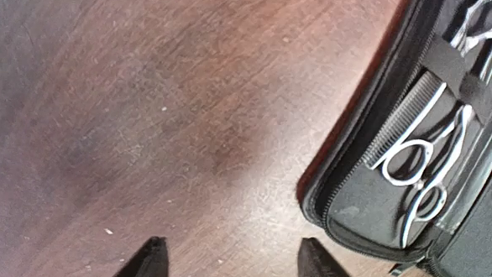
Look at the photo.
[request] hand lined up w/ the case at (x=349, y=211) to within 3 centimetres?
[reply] nope
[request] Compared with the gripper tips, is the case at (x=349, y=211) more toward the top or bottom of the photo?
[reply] top
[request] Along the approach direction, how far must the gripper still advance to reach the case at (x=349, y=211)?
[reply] 3.7 centimetres
